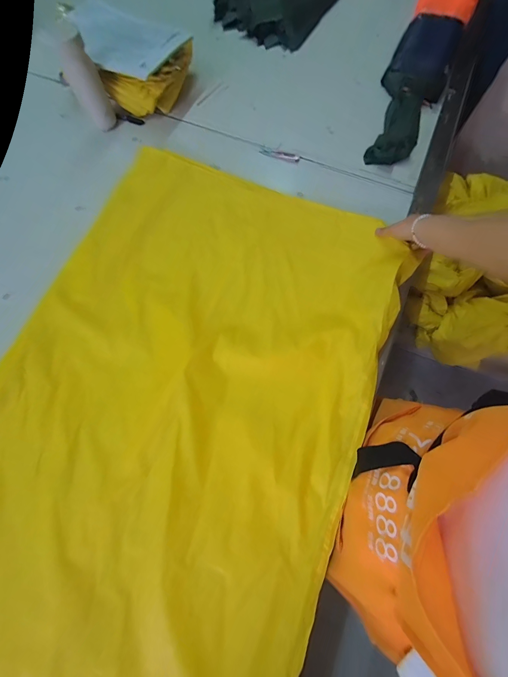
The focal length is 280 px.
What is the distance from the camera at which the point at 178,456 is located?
1.477 feet

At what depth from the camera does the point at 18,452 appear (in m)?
0.464

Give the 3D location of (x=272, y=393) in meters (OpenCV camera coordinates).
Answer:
(0.032, 0.095, 0.489)

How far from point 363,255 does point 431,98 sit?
0.556m

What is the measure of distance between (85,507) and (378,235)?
2.334 ft

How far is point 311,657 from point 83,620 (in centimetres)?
123.8

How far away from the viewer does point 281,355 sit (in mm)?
505

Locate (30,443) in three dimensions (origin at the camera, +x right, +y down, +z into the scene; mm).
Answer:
(-371, 175, 468)

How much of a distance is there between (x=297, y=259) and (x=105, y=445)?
19.59 inches

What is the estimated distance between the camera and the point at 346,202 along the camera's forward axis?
0.678m

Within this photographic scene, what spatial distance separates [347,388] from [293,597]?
12.05 inches

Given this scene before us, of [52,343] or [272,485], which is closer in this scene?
[272,485]

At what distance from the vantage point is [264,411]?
0.481 meters

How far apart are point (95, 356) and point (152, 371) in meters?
0.111

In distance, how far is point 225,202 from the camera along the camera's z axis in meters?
0.647

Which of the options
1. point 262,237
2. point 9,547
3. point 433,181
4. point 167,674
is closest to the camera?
point 167,674

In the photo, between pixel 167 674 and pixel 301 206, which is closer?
pixel 167 674

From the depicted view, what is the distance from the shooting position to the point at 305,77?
0.859m

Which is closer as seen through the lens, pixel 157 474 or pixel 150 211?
pixel 157 474

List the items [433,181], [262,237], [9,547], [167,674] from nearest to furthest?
[167,674] < [9,547] < [262,237] < [433,181]

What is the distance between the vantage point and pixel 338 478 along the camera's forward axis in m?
0.451

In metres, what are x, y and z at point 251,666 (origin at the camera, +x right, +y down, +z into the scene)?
(-0.004, 0.413, 0.355)

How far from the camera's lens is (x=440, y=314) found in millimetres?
996
